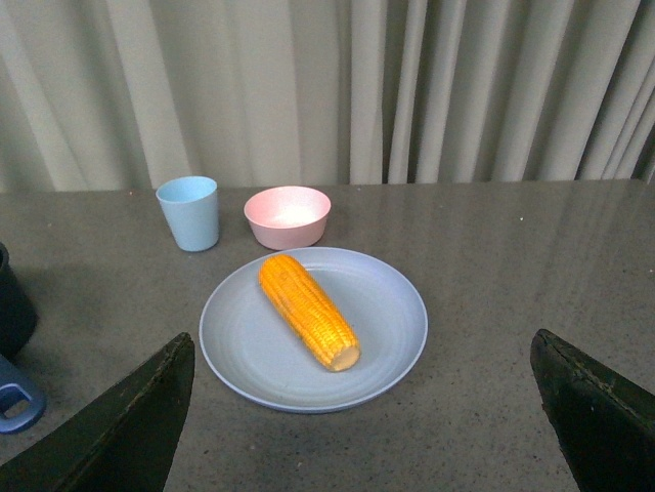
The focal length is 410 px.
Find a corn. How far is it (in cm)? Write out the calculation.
Location: (306, 312)
Opposite edges: (291, 327), (328, 297)
Size in pixels = √((328 - 291)² + (327 - 297)²) = 48 px
Actual size ≈ 4.6 cm
Depth = focal length × actual size / size in pixels = 410 × 4.6 / 48 = 39.3 cm
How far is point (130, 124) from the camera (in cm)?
68.6
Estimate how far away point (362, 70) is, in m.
0.61
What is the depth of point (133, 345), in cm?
41.1
